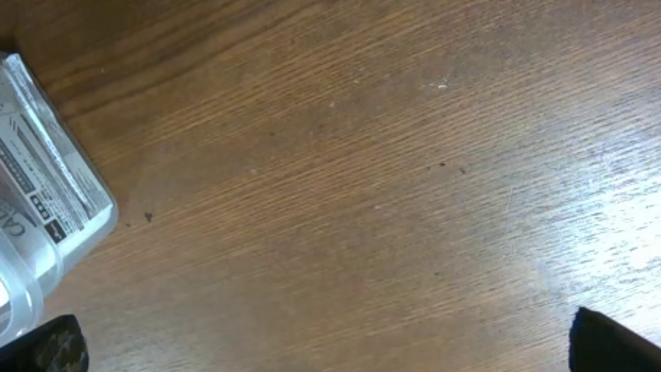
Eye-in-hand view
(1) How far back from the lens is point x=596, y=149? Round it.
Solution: 10in
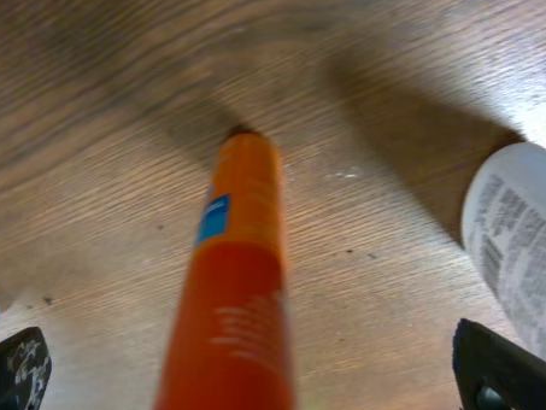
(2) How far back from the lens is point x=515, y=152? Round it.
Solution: 6in
